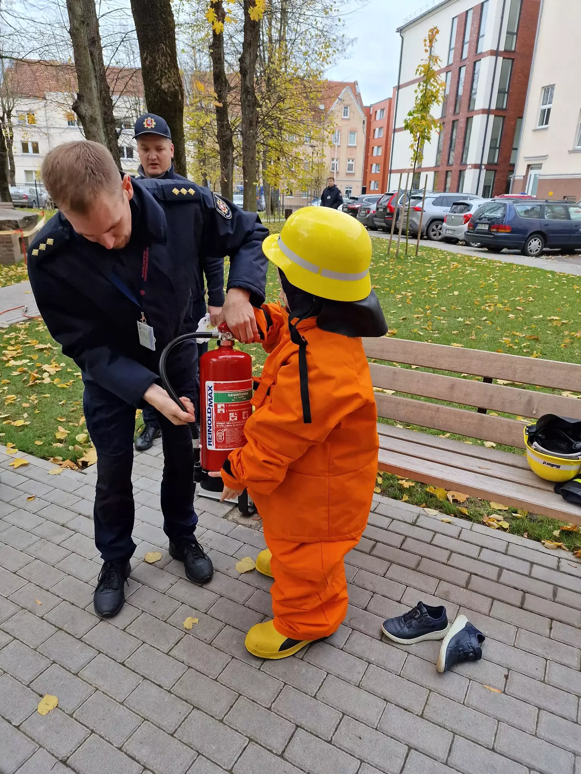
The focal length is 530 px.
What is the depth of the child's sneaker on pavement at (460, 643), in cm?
228.9
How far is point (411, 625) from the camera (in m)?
2.400
